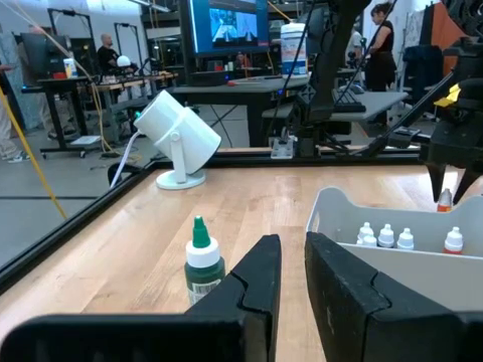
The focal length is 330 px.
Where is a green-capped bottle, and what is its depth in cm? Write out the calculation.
Pixel: (206, 262)
Endpoints: (186, 260), (222, 260)
Apparent size = 222 - 186 = 36 px
Real size ≈ 3.1 cm
Depth = focal length × real size / apparent size = 330 × 3.1 / 36 = 28.4 cm
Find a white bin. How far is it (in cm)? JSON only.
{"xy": [479, 281], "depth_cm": 26.9}
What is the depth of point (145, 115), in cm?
61.1
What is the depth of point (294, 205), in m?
0.552
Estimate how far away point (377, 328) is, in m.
0.056
